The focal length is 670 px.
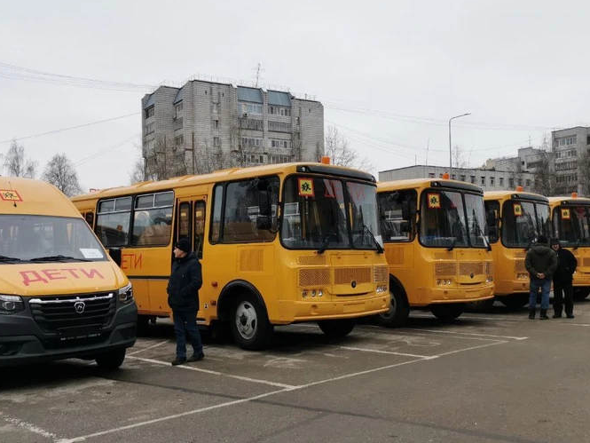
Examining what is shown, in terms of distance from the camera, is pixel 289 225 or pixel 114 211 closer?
pixel 289 225

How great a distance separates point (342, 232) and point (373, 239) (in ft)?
2.71

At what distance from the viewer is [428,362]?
29.8 feet

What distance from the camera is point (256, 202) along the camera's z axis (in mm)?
10548

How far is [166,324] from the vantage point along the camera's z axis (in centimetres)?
1559

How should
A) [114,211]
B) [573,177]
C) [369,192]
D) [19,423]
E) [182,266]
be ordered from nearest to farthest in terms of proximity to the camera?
[19,423], [182,266], [369,192], [114,211], [573,177]

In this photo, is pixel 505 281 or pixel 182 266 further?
pixel 505 281

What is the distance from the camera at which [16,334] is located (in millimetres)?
7487

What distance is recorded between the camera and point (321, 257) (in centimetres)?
1027

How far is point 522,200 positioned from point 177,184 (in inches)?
346

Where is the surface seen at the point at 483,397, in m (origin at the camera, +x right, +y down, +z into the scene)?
(1.95, 1.83, 6.86)

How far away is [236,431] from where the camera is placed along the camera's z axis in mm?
5766

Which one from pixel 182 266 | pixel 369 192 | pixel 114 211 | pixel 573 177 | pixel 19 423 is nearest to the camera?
pixel 19 423

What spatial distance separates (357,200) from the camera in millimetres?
11110

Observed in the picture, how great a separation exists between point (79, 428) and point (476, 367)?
4985mm

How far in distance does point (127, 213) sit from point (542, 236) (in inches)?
348

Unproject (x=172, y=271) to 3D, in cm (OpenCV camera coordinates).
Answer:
(-174, 71, 957)

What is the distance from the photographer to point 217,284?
36.5ft

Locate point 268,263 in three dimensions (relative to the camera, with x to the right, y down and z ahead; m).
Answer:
(-0.40, 0.64, 10.21)

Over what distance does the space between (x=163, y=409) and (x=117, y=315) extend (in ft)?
6.56

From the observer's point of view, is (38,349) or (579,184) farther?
(579,184)

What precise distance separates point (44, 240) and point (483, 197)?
9.48 meters

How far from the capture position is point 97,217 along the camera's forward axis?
14.5 meters
